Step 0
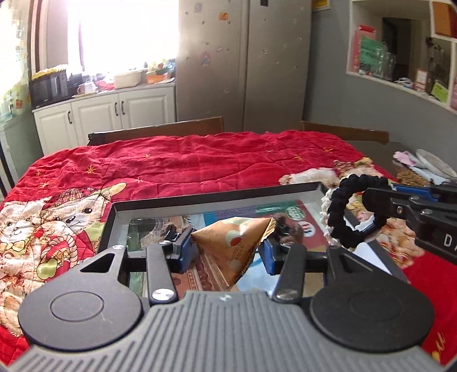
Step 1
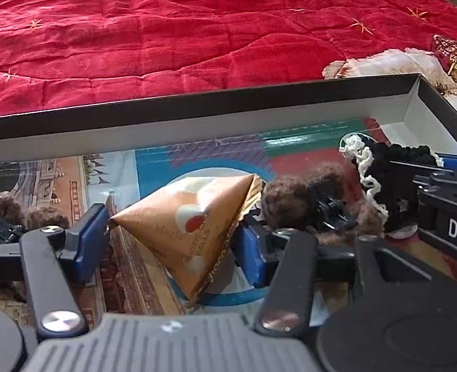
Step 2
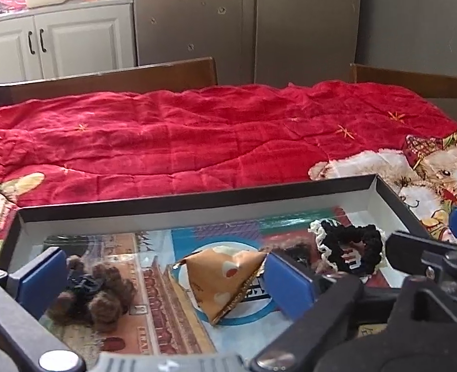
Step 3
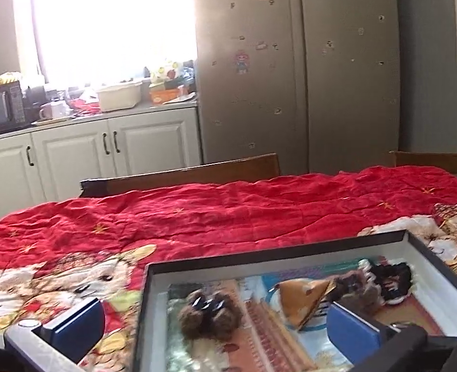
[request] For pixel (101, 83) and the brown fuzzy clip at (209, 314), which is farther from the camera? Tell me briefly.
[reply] The farther one is pixel (101, 83).
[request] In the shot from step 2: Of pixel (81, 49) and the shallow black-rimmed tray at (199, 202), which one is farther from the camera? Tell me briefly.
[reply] I'd go with pixel (81, 49).
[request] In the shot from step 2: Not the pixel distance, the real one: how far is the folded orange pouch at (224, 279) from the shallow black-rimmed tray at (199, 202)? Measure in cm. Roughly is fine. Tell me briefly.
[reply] It comes to 9 cm.
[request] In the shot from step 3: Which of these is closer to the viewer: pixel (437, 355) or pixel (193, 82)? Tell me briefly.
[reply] Pixel (437, 355) is nearer.
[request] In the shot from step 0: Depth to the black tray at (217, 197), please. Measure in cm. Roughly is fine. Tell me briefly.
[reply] 30 cm from the camera.
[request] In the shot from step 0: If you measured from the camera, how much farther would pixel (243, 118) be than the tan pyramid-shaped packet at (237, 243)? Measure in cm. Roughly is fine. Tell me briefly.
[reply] About 127 cm further away.
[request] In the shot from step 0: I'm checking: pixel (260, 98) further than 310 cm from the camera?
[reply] No.
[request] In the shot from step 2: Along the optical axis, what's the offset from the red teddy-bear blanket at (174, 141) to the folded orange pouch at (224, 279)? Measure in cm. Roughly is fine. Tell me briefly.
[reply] Just about -21 cm.
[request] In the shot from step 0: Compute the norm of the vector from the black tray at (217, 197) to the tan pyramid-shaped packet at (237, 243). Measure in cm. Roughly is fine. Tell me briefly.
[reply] It's about 16 cm.
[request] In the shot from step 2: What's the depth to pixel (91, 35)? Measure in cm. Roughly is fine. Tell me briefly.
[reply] About 151 cm from the camera.
